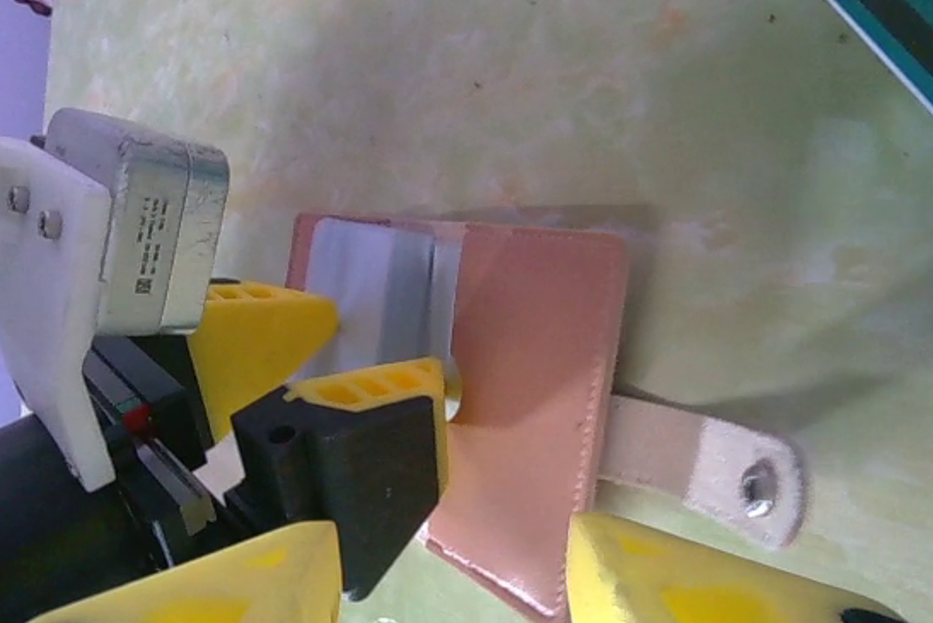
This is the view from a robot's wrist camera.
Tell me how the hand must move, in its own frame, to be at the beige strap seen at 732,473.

right by 6.7 cm / down by 3.3 cm / forward by 5.4 cm

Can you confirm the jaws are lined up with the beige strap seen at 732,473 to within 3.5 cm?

no

